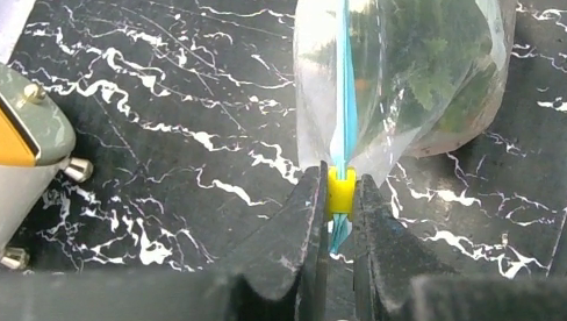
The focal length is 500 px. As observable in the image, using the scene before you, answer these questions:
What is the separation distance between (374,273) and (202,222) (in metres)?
0.447

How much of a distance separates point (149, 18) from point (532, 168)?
0.451 meters

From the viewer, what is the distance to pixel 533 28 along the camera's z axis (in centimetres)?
38.9

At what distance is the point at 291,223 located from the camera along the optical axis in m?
0.106

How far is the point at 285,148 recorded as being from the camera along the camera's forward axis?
48.3 centimetres

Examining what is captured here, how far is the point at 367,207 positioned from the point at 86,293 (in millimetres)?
86

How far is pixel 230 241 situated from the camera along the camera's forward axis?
1.626 feet

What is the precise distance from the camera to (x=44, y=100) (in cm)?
59.9

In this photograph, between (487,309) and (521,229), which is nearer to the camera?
(487,309)

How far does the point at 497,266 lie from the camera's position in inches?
14.88

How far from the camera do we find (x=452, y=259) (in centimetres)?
39.5

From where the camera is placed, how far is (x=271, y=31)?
0.514 metres

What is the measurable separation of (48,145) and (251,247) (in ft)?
1.549

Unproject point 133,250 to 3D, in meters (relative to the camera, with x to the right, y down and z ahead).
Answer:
(-0.152, 0.091, 0.549)

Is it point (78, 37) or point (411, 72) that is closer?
point (411, 72)

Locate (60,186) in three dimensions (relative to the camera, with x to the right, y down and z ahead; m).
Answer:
(-0.252, 0.028, 0.615)

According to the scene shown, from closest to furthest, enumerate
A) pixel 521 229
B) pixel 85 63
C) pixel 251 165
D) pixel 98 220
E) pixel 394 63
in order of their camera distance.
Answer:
1. pixel 394 63
2. pixel 521 229
3. pixel 251 165
4. pixel 98 220
5. pixel 85 63

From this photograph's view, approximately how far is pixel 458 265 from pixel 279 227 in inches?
12.89

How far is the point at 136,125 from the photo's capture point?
57.8cm

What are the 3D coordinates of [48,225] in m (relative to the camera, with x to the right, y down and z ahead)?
(-0.264, 0.071, 0.613)

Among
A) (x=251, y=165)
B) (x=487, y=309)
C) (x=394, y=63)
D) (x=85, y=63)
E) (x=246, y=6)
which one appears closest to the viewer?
(x=487, y=309)

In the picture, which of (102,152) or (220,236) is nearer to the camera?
(220,236)

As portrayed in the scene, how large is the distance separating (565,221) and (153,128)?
41.5 cm
